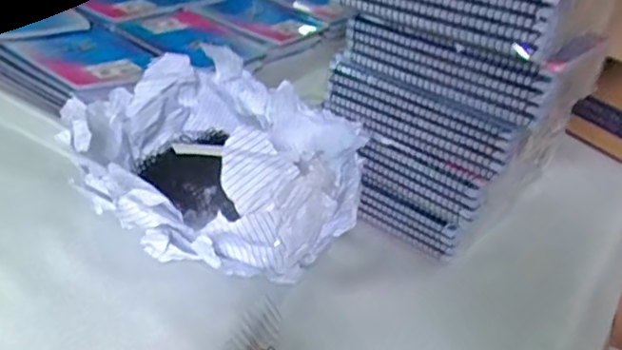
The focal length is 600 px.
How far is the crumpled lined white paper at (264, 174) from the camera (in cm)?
59.0
